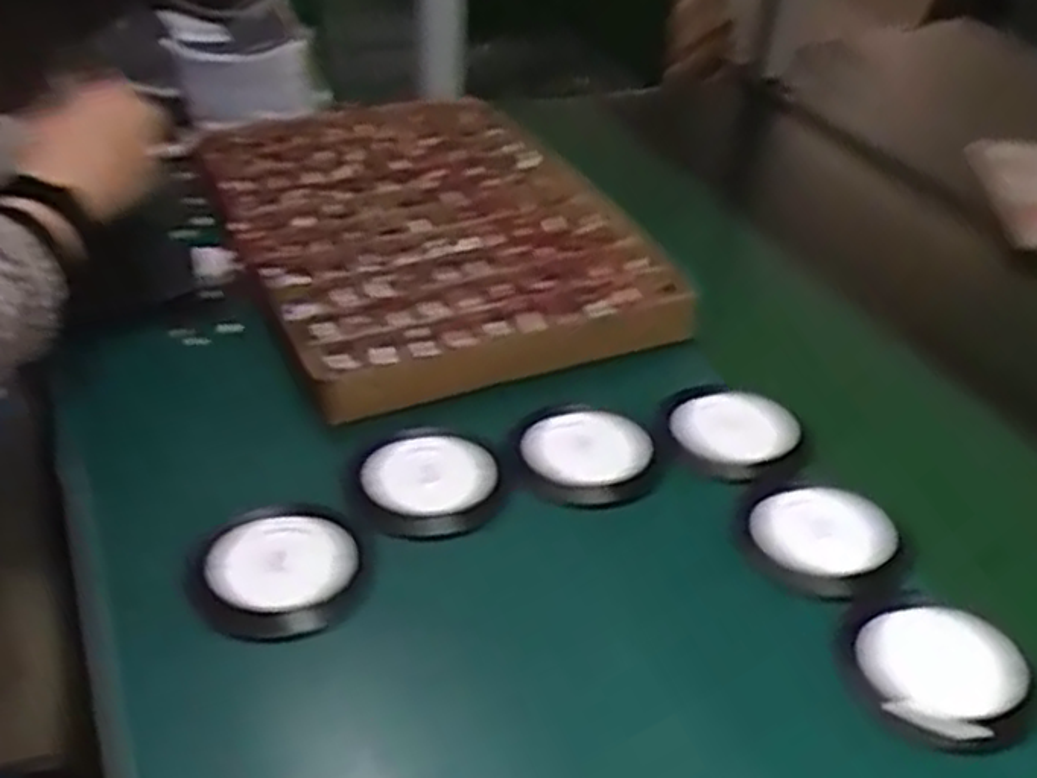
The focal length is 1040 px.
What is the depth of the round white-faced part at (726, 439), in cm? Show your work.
Edges: (667, 421), (801, 442)
Actual size ≈ 9.1 cm
Size in the image = √((801 - 667)² + (442 - 421)²) = 136 px
Depth = focal length × actual size / size in the image = 1040 × 9.1 / 136 = 69.6 cm
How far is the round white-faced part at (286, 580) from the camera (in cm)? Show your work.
Edges: (188, 572), (363, 572)
Actual size ≈ 9.8 cm
Size in the image = 363 - 188 = 175 px
Depth = focal length × actual size / size in the image = 1040 × 9.8 / 175 = 58.2 cm
